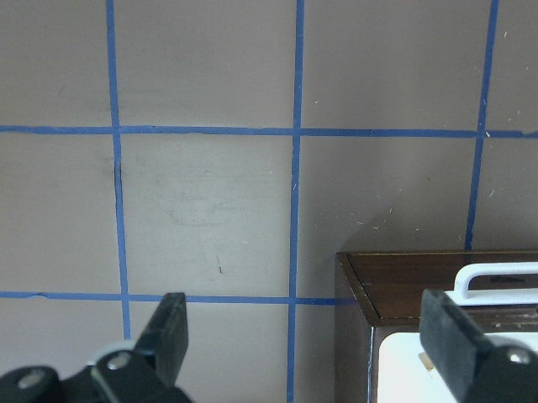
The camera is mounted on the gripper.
Q1. Along the gripper's forward direction, how far do the fingertips have left to the handle?
A1. ~8.9 inches

Q2. How big is the sideways gap from the hand to the handle, and which way?
A2. 9.2 inches right

